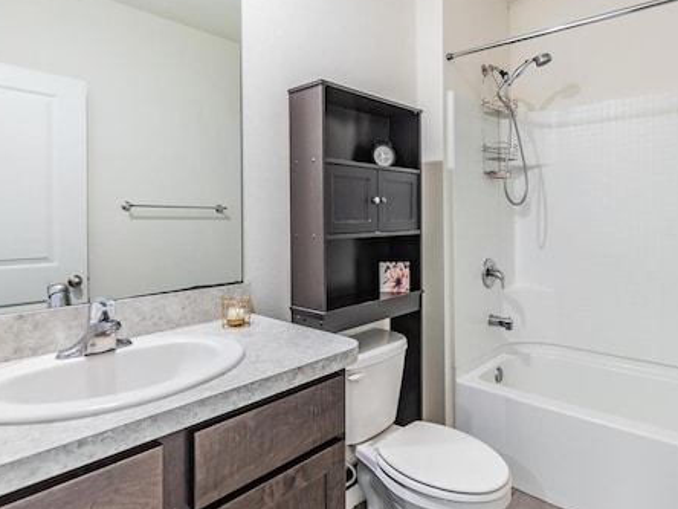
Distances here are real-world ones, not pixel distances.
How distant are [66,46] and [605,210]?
7.87 feet

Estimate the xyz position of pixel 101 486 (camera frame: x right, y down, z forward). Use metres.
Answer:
(-0.36, 0.36, 0.75)

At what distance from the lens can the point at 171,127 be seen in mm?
1367

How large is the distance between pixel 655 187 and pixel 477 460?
166cm

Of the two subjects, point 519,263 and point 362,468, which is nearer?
point 362,468

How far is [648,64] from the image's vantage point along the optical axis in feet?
6.72

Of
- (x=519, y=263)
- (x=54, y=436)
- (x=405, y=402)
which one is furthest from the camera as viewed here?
(x=519, y=263)

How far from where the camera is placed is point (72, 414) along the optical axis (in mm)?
775

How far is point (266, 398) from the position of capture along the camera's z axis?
37.8 inches

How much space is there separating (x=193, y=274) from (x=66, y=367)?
42cm

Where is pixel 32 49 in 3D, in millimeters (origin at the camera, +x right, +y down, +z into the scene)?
(-731, -501, 1122)

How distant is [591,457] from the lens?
1629mm

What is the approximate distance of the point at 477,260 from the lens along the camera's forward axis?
7.27ft

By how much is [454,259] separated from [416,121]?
0.69m

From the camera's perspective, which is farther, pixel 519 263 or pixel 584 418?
pixel 519 263

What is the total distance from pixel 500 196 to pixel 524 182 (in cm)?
22

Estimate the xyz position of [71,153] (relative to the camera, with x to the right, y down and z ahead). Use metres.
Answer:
(-0.68, -0.26, 1.19)

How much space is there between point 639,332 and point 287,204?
1.91 metres

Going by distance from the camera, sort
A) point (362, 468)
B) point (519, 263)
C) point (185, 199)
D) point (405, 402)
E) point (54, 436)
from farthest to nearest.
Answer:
point (519, 263) → point (405, 402) → point (362, 468) → point (185, 199) → point (54, 436)

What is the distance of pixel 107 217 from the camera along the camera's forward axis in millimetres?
1257

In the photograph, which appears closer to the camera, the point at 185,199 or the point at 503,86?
the point at 185,199

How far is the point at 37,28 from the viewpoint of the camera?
1.12 meters

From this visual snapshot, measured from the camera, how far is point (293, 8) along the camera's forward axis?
1.62 metres
